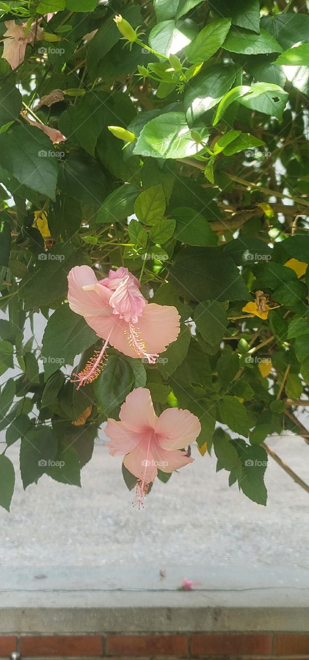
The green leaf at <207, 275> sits 0.972 m from the camera.
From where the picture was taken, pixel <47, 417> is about 1.216 m away.
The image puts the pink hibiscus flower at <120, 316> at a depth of 0.877 m.
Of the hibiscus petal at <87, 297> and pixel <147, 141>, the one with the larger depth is the hibiscus petal at <87, 297>.
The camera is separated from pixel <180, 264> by 0.985 m.
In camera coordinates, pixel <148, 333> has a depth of 0.900 m.
